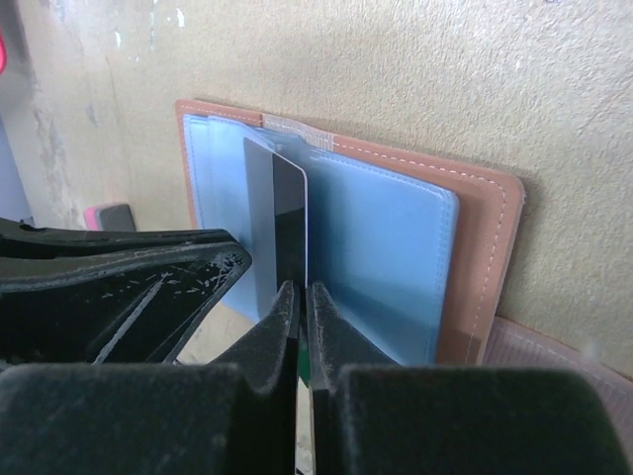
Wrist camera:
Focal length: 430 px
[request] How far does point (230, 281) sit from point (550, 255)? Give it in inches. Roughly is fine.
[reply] They're about 5 inches apart.
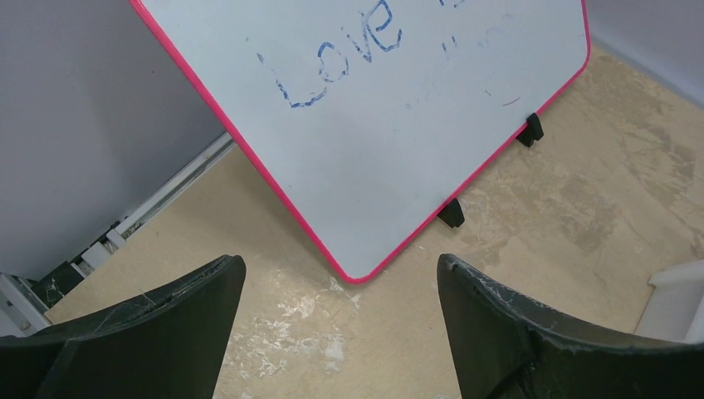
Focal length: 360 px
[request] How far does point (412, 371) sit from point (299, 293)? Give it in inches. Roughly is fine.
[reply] They're about 5 inches apart.
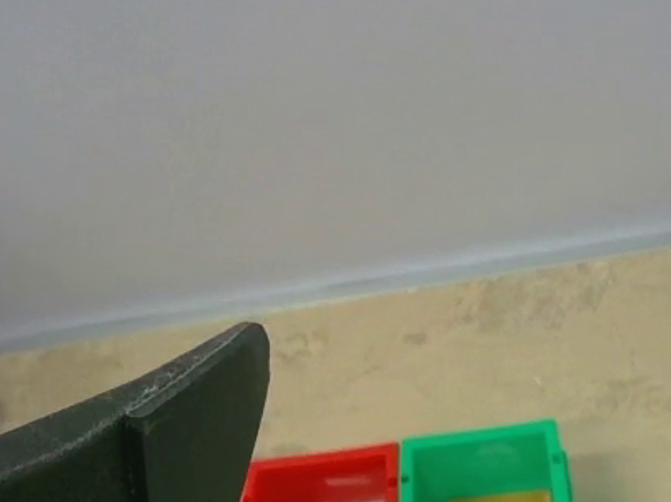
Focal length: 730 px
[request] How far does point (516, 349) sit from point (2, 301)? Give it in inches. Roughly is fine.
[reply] They're about 23 inches apart.
